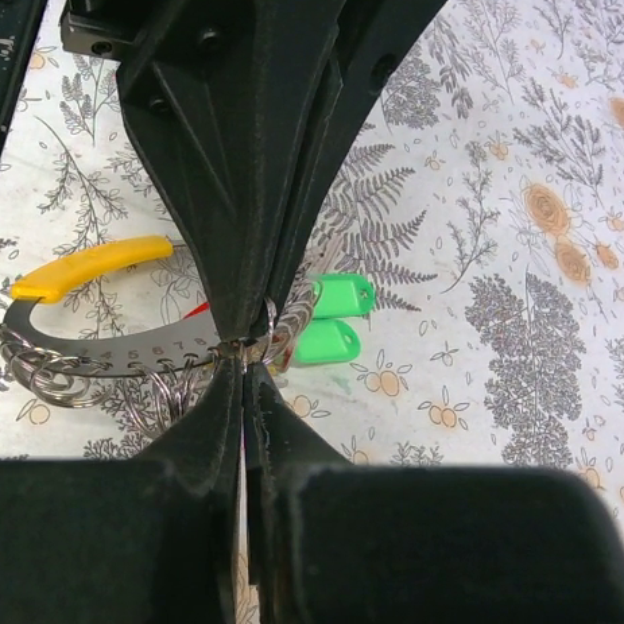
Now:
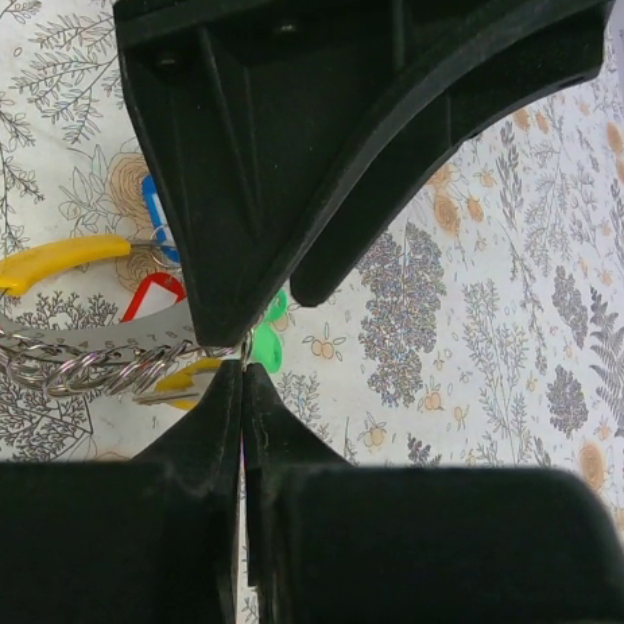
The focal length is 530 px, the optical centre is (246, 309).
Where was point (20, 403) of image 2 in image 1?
hidden
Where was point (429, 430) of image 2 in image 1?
hidden
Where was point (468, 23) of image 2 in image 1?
moved
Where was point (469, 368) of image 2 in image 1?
out of view
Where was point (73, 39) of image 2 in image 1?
hidden
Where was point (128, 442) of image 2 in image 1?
hidden
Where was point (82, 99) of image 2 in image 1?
hidden
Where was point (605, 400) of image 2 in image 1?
out of view
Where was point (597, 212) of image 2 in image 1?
out of view
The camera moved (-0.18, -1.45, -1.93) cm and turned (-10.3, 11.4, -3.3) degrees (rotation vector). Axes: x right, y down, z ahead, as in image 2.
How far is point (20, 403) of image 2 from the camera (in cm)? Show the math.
In image 1: hidden, so can't triangulate
Estimated depth ≈ 21.2 cm
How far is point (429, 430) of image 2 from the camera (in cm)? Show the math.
In image 1: hidden, so can't triangulate
Estimated depth ≈ 33.7 cm
